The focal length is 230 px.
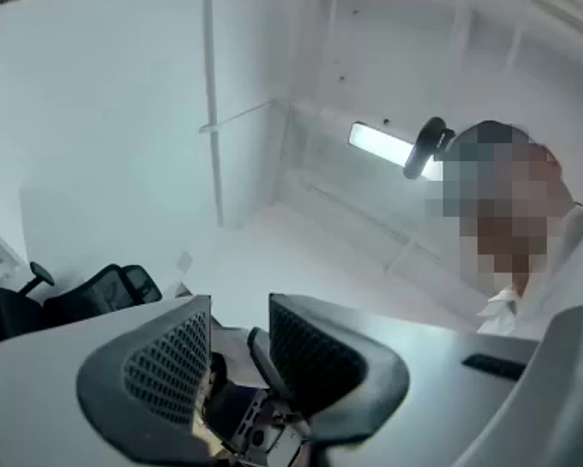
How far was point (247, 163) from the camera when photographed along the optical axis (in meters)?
2.155

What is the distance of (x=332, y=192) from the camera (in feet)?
8.727

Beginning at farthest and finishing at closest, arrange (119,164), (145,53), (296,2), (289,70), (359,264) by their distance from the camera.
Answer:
(359,264)
(289,70)
(296,2)
(119,164)
(145,53)

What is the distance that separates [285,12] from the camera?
136.5cm

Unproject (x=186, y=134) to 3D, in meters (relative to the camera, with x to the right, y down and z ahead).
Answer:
(-0.769, -0.713, 1.436)

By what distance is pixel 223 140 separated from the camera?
171.1 cm

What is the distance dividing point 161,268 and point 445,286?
3.079m

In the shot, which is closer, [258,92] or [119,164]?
[119,164]

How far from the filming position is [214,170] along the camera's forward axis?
1.905 metres

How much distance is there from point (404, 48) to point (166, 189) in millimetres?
2386

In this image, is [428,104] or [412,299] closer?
[428,104]

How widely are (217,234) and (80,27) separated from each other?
2.274 meters

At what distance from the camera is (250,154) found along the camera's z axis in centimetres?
210.6

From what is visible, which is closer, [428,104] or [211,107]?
[211,107]

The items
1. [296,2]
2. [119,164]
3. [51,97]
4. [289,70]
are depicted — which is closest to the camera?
[51,97]

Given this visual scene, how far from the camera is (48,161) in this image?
75.5 centimetres

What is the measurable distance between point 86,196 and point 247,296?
1.701m

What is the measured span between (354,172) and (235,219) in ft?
4.691

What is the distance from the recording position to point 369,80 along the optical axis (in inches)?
72.66

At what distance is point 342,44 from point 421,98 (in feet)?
2.954

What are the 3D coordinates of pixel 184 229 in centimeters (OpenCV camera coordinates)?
(-102.1, -0.7, 204.8)

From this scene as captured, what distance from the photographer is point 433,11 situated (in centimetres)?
120.3

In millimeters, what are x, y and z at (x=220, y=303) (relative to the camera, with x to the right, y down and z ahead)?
(-672, 710, 2192)
